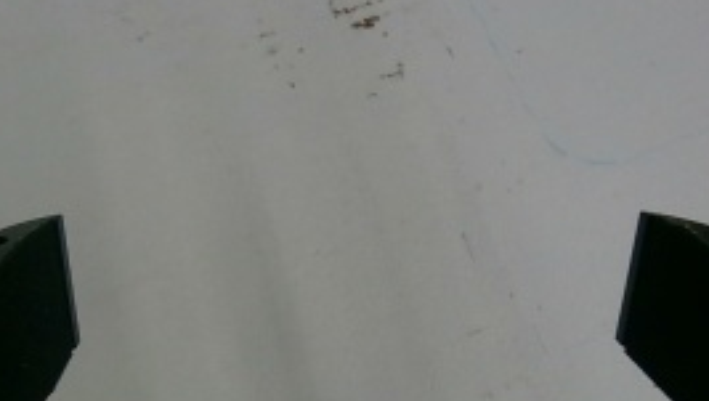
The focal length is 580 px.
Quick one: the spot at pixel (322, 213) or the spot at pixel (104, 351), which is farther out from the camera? the spot at pixel (322, 213)
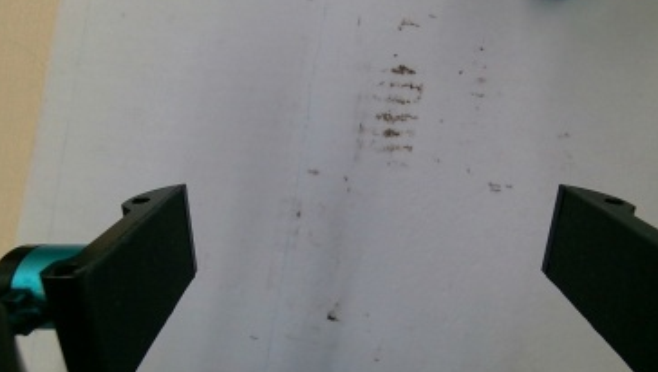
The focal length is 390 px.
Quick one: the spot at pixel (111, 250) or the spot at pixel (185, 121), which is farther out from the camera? the spot at pixel (185, 121)
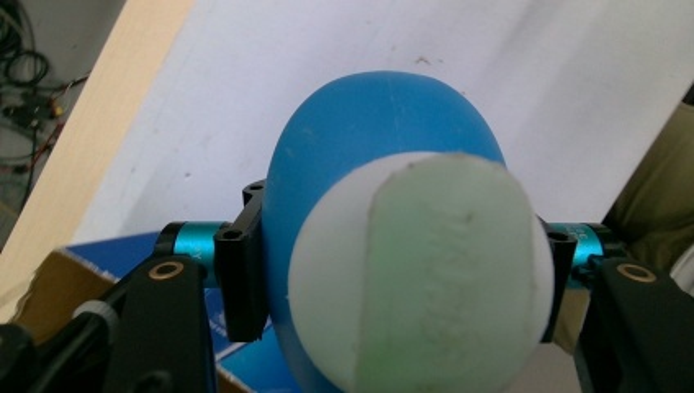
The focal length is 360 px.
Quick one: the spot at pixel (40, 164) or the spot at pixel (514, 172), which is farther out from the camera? the spot at pixel (40, 164)
